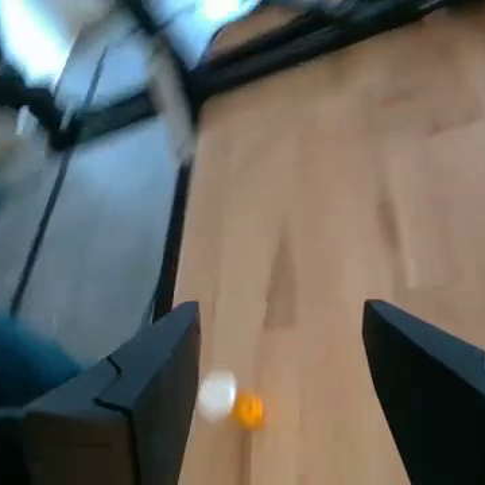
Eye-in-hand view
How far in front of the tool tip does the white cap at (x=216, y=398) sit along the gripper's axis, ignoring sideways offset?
14.7 centimeters
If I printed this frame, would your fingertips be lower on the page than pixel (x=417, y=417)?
no
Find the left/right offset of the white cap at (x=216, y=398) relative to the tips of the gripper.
left by 3.2 centimeters
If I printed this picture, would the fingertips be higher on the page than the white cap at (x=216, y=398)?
yes
